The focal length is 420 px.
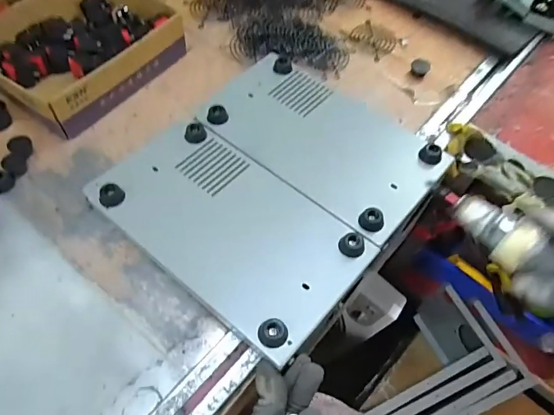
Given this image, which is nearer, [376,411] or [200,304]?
[200,304]

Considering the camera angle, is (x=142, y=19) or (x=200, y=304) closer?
(x=200, y=304)

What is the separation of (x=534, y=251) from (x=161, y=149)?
38.0cm

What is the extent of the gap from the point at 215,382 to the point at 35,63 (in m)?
0.432

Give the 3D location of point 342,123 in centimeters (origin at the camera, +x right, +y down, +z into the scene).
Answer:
(7.9, -10.0, 52.7)

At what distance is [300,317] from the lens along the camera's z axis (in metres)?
0.376

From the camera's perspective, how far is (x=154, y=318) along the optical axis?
0.380 metres

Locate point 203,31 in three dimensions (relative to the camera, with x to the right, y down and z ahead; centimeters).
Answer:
(-10.6, -24.7, 61.6)

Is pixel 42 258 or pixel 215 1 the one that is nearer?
pixel 42 258

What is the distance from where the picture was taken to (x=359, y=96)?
1.832 ft

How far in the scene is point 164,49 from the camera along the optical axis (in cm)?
54.2

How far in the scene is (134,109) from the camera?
0.526 meters

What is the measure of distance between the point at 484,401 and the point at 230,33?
2.206 ft

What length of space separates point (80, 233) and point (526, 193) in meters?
0.493

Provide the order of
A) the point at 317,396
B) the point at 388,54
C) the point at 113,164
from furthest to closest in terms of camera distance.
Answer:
the point at 388,54, the point at 317,396, the point at 113,164

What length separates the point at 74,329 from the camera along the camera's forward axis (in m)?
0.365

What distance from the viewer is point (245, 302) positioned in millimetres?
391

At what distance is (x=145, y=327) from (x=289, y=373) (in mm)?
139

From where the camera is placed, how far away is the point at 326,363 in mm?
929

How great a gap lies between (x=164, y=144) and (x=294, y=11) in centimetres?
29.6

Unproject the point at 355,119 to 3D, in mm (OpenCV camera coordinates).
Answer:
(96, -106, 534)

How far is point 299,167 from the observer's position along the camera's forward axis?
0.474 m

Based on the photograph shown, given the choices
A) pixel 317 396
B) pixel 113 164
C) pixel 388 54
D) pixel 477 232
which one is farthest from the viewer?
pixel 388 54
